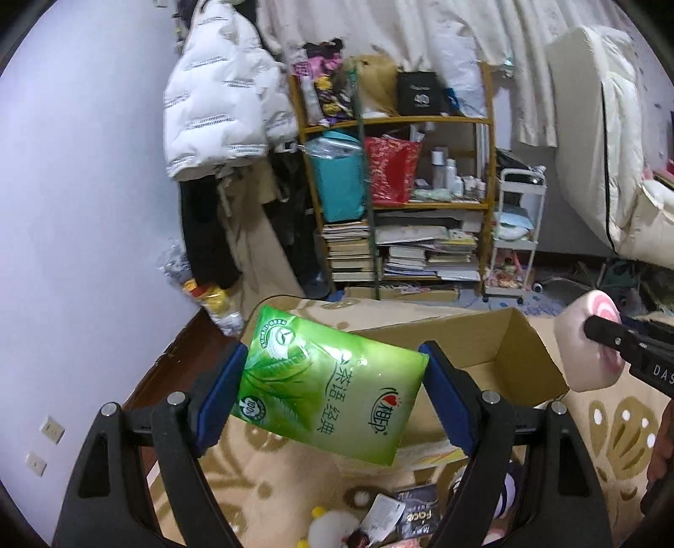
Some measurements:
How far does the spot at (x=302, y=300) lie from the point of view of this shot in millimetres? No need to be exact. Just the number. 636
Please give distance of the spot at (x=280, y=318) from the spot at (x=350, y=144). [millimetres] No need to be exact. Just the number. 846
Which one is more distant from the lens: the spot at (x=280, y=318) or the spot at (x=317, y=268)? spot at (x=317, y=268)
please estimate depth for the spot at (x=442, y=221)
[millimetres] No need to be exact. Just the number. 990
